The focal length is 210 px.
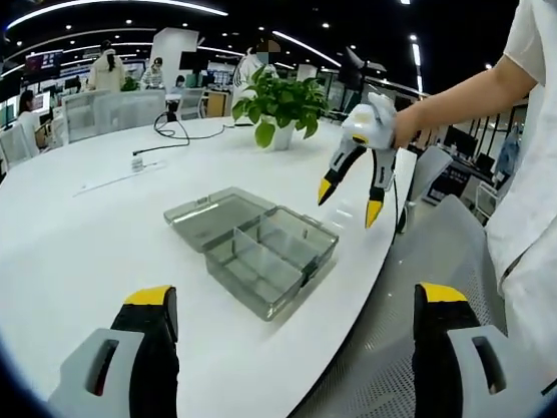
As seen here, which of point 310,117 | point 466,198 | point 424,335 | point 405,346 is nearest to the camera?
point 424,335

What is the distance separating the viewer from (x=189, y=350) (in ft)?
0.570

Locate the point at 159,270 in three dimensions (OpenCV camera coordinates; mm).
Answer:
(-168, 88, 255)

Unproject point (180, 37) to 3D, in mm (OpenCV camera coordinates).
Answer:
(-2789, -4544, 3840)

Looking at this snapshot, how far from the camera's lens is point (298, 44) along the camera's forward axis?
4.464m

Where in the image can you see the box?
(274, 257)

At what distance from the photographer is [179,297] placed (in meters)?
0.229

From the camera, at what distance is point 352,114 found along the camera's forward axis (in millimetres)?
272

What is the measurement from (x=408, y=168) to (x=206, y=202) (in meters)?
1.034

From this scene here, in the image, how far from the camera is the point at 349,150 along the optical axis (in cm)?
33.2

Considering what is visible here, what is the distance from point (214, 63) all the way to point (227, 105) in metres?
1.874

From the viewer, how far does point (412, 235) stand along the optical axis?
0.336 meters

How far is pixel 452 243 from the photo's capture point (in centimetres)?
21.5

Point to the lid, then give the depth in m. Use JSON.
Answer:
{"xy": [202, 214], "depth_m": 0.341}

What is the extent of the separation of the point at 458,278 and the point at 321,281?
7.46 inches

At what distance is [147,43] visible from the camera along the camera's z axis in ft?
12.176

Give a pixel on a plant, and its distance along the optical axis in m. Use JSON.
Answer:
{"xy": [274, 106], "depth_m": 0.673}

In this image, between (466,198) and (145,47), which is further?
(145,47)

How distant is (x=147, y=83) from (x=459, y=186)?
17.299 ft

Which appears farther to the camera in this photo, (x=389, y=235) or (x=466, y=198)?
(x=466, y=198)
